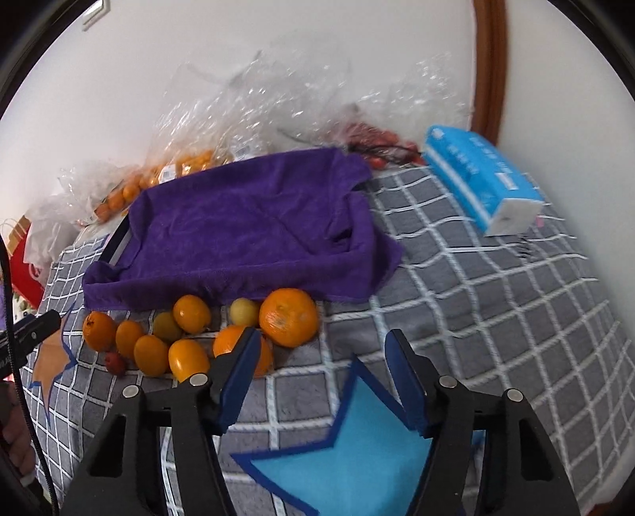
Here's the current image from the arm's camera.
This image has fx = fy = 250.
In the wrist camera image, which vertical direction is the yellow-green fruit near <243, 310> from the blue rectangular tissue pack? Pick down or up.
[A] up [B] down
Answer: B
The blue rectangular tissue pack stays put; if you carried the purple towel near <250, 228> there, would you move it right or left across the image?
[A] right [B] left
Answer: A
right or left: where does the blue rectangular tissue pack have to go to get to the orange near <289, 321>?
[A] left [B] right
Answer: A
